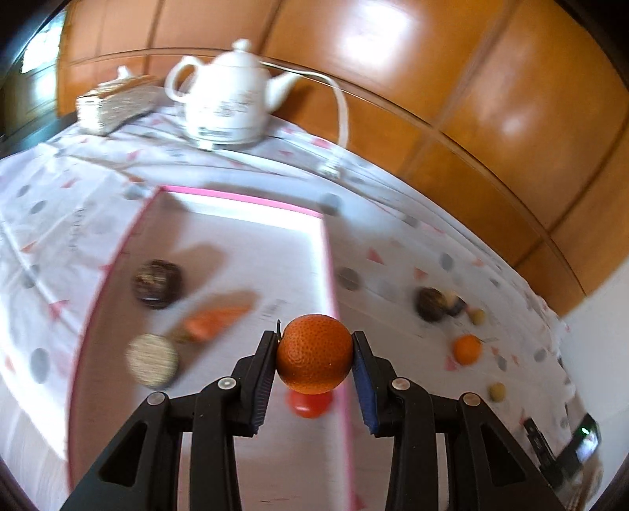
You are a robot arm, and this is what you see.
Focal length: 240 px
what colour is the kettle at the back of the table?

the kettle is white.

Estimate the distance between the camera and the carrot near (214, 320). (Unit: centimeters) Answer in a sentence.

Its depth is about 15.9cm.

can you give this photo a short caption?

gripper at work over a patterned tablecloth

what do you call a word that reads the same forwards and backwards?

a palindrome

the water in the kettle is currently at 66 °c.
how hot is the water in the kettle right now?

the water in the kettle is at 66 °c.

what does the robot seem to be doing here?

moving toy-like produce around a tray

